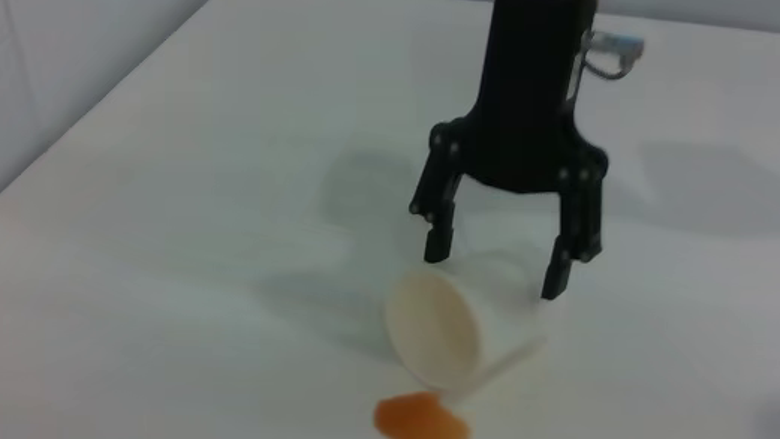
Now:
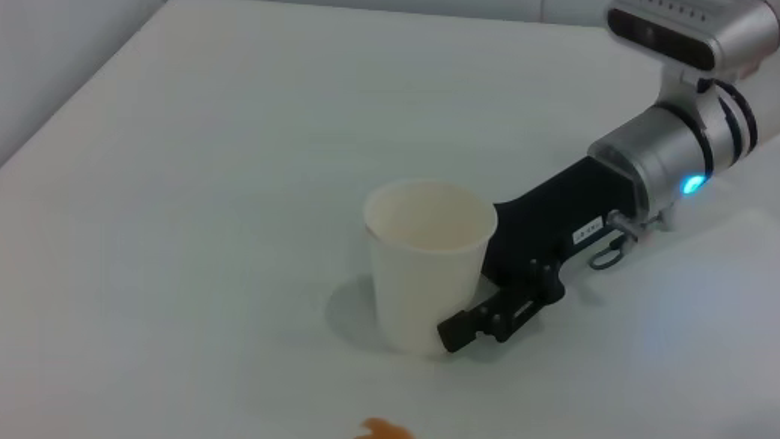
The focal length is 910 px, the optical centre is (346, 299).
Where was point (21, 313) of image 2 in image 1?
[81, 267]
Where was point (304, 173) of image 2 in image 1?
[354, 148]
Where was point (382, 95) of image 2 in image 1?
[433, 77]
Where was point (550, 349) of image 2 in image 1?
[587, 324]
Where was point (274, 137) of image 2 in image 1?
[326, 113]
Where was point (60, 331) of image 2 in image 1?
[117, 286]
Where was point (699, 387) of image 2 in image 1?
[734, 366]
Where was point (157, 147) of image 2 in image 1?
[214, 119]
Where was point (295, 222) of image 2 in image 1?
[343, 194]
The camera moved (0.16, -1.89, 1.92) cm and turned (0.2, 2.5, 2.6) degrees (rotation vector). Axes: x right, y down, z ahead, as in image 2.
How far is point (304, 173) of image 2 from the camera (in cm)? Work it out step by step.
Match in image 1: (354, 148)
Lens distortion: small
Without the rotation = (354, 148) rotated by (-0.2, -2.5, -2.6) degrees = (308, 152)
Shift in y = 152 - 173 = -21 px
Pixels from centre = 152 - 299 = -147 px
Depth = (focal length * move down - pixels from centre * move ahead) / shift = (910 * (-1.89) - (-147) * 1.92) / (-21) = (-1719.9 - (-282.24)) / (-21) = -1437.66 / (-21) = 68.5 cm
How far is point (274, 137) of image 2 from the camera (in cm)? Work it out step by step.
Match in image 1: (326, 113)
Lens distortion: small
Without the rotation = (326, 113) rotated by (-0.2, -2.5, -2.6) degrees = (278, 118)
Shift in y = 118 - 137 = -19 px
Pixels from centre = 118 - 299 = -181 px
Depth = (focal length * move down - pixels from centre * move ahead) / shift = (910 * (-1.89) - (-181) * 1.92) / (-19) = (-1719.9 - (-347.52)) / (-19) = -1372.38 / (-19) = 72.2 cm
